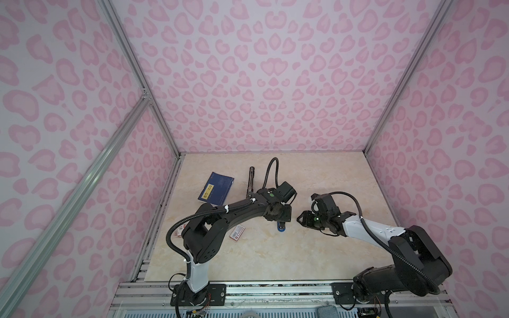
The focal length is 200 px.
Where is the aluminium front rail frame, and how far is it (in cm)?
(272, 298), 74.3 cm
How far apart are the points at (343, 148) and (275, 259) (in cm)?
81.2
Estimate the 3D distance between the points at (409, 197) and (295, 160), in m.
0.587
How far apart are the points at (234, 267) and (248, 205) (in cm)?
38.8
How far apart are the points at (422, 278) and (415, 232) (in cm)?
10.0
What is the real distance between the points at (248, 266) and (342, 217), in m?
0.430
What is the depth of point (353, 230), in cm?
61.4
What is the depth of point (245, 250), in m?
0.858
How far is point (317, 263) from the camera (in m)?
0.826
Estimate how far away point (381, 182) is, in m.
1.144
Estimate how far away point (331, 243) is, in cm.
87.8
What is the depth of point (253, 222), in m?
0.937
